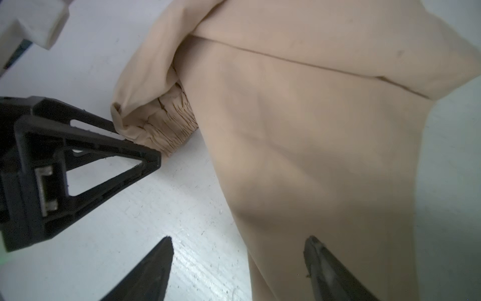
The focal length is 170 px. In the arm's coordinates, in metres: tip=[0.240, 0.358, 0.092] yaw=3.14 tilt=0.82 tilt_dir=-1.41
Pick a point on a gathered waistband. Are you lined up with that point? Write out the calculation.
Gathered waistband: at (174, 122)
Going straight down, the gripper lands at: (249, 232)
Gap right in the image ≈ -0.081 m
Gap up in the image ≈ 0.106 m
Image right, in the arm's axes = (cos(yaw), sin(yaw)) = (cos(3.14), sin(3.14)) = (-1.000, 0.002)
Image up, in the arm's axes = (-sin(yaw), cos(yaw)) = (-0.002, -1.000)
Move = gap right × image right + gap up × image up = -0.081 × (-1.000, 0.002) + 0.106 × (-0.002, -1.000) = (0.081, -0.106) m
New position = tip + move = (0.240, 0.358) + (0.081, -0.106) = (0.321, 0.252) m
Distance to move = √(0.081² + (-0.106)²) = 0.133 m
Lined up (within 0.02 m)? 0.133 ≥ 0.02, so no
